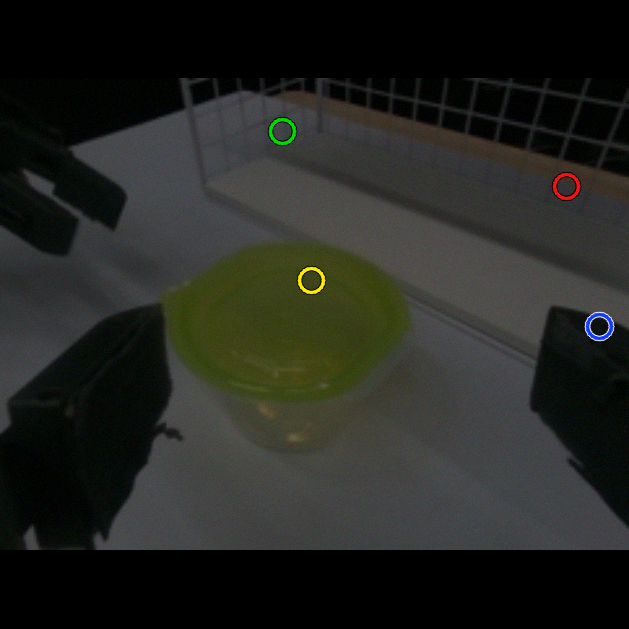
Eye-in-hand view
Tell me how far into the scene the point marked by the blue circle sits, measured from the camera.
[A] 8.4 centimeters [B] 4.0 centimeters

A

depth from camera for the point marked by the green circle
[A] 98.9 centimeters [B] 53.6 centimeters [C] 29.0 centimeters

B

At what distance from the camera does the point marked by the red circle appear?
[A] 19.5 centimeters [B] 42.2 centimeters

B

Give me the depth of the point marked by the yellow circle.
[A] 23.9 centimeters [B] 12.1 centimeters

A

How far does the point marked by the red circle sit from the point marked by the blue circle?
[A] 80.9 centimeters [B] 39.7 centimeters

B

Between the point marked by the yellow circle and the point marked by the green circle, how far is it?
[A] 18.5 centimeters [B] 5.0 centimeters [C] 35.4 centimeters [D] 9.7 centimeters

C

